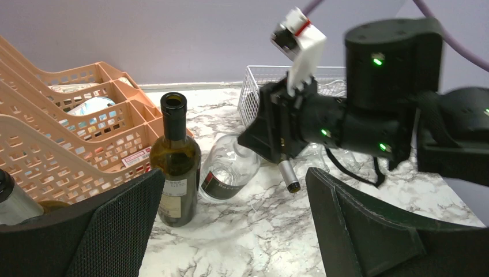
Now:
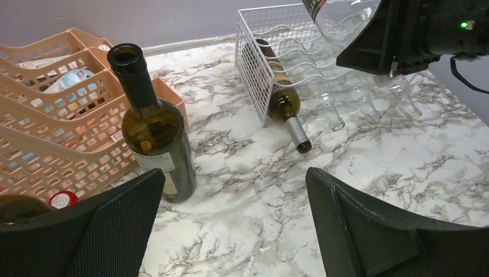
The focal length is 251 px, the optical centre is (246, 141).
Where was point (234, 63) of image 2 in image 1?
[237, 107]
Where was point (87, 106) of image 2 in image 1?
[103, 130]
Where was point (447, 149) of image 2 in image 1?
[415, 201]
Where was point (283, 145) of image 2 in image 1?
[275, 184]
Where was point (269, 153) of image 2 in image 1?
[261, 189]
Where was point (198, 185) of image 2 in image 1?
[197, 212]
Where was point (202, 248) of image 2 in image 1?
[196, 272]
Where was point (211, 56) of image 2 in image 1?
[217, 98]
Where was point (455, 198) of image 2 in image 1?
hidden
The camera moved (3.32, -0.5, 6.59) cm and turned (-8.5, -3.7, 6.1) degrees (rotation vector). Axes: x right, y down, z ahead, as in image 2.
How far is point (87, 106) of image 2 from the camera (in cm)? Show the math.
In image 1: (103, 130)
Lens distortion: small
With the camera's turn undone = (103, 130) rotated by (8.5, 3.7, -6.1) degrees = (120, 107)
Disparity in x = 120 - 87 = 33 px
Pixels from centre = 120 - 246 = -126 px
Depth = (focal length * move right - pixels from centre * move ahead) / disparity = (251 * 3.32 - (-126) * 6.59) / 33 = (833.32 - (-830.34)) / 33 = 1663.66 / 33 = 50.4 cm
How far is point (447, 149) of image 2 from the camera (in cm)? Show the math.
In image 1: (415, 201)
Lens distortion: small
With the camera's turn undone = (415, 201) rotated by (8.5, 3.7, -6.1) degrees = (440, 145)
Disparity in x = 440 - 447 = -7 px, too small to triangulate
Depth by eye ≈ 54.7 cm
